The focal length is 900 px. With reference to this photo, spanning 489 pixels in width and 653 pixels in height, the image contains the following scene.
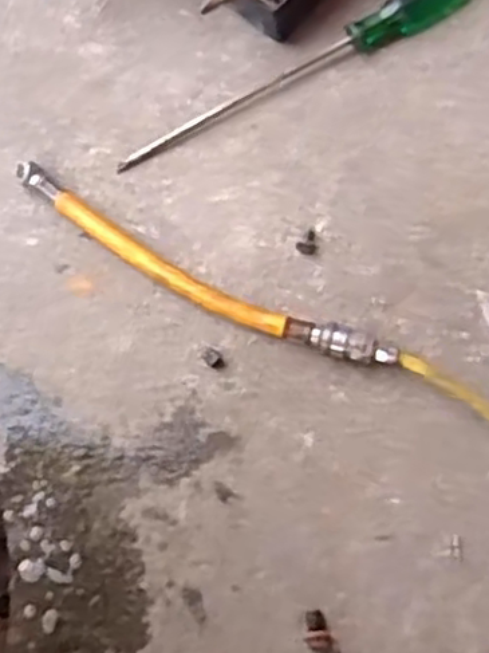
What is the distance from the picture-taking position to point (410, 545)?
576mm

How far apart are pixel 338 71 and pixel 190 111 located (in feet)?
0.378

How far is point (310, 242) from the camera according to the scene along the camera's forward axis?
0.636 meters

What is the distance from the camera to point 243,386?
617 mm

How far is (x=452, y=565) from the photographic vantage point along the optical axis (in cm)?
56.8

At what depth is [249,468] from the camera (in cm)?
60.4

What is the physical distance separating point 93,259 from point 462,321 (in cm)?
26.5

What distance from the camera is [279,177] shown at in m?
0.653

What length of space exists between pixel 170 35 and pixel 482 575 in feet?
1.482

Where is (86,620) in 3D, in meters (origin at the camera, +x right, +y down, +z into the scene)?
(-0.099, 0.184, 0.589)

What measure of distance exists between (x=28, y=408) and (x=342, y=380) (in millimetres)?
214

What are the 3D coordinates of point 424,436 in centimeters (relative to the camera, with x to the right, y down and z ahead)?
(11.8, 7.2, 59.0)

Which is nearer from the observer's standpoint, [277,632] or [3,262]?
[277,632]

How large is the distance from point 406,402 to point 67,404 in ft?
0.752

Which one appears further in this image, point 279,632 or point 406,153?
point 406,153

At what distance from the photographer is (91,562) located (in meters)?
0.598

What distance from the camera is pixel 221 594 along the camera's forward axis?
1.917ft

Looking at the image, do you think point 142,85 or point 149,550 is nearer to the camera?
point 149,550

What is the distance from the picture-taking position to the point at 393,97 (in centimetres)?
65.4

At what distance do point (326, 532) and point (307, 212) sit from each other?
0.729 feet

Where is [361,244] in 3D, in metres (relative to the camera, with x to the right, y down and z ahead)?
(0.083, -0.058, 0.632)
